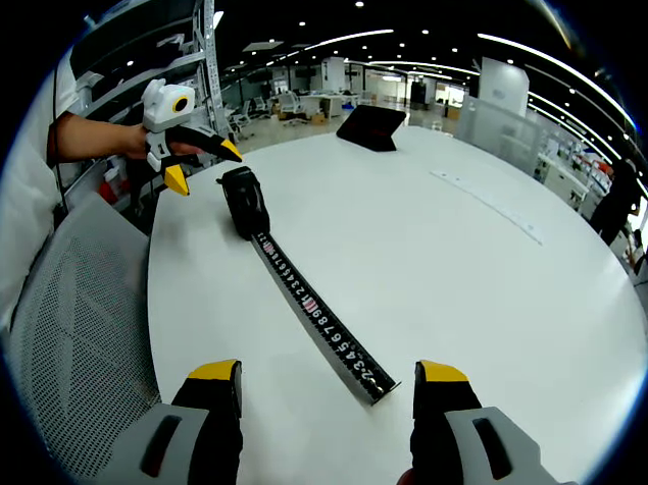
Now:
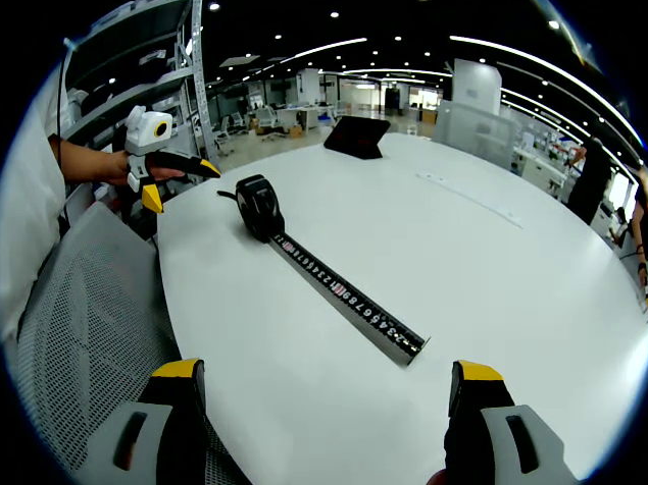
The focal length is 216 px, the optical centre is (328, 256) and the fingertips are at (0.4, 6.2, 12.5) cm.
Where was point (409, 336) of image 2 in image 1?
[378, 374]
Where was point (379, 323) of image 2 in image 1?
[346, 352]
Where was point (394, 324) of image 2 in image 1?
[363, 357]
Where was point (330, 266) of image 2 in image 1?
[304, 275]
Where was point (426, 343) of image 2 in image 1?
[395, 386]
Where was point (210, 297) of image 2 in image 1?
[185, 295]
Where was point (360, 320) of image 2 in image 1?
[326, 346]
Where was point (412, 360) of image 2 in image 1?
[378, 401]
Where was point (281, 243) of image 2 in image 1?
[262, 242]
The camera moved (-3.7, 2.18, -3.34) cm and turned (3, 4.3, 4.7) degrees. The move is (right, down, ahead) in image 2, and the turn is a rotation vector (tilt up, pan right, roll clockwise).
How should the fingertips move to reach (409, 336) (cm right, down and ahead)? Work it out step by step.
Same point in image 1: (378, 374)
Lens distortion: too large to triangulate
Depth ≈ 17.0 cm
Right of the camera ≈ 7.1 cm
Down from the camera ≈ 7.0 cm
Offset = (right, down, depth) - fingertips = (7.1, 7.0, 17.0) - (0.4, 6.2, 12.5) = (6.7, 0.8, 4.5) cm
Between the fingers? no
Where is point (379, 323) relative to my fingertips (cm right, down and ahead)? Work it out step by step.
Same point in image 1: (346, 352)
Lens distortion: small
Without the rotation = (346, 352) rotated by (-3, -4.3, -4.7) degrees = (338, 364)
Parallax in x = 338 - 379 = -41 px
Pixels from centre = 338 - 328 = 10 px
Depth = (focal length × move right - pixels from centre × move ahead) / parallax = (216 × (-3.7) - 10 × (-3.34)) / (-41) = (-799.2 - (-33.4)) / (-41) = -765.8 / (-41) = 18.7 cm
Right of the camera ≈ 4.6 cm
Down from the camera ≈ 6.1 cm
Offset = (right, down, depth) - fingertips = (4.6, 6.1, 18.7) - (0.4, 6.2, 12.5) = (4.2, -0.1, 6.2) cm
Between the fingers? no
